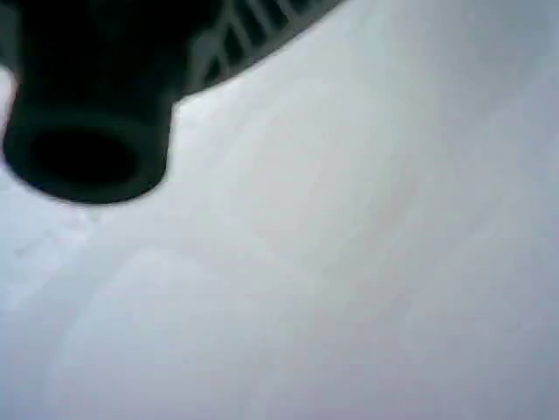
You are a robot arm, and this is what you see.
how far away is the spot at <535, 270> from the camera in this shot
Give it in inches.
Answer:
approximately 11.2 in
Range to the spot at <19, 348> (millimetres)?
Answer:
approximately 252 mm
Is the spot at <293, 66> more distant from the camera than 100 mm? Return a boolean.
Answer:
true
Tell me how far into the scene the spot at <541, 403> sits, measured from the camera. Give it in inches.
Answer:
approximately 11.7 in
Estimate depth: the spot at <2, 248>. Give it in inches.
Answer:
approximately 9.6 in
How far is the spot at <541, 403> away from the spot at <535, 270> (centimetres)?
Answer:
approximately 10.5 cm
